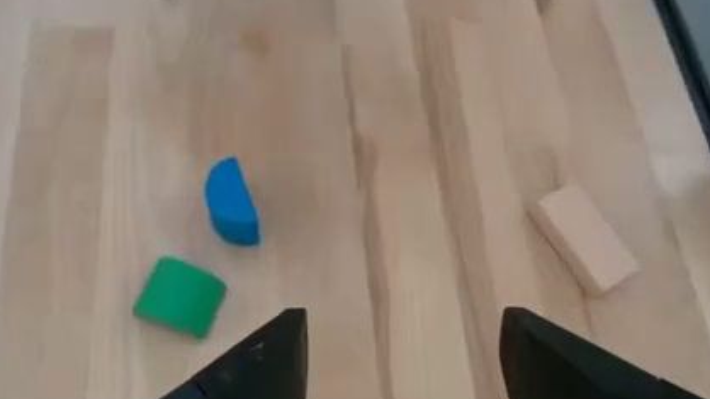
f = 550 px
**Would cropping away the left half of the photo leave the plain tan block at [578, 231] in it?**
yes

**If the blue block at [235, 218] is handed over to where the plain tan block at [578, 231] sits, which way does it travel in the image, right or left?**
right

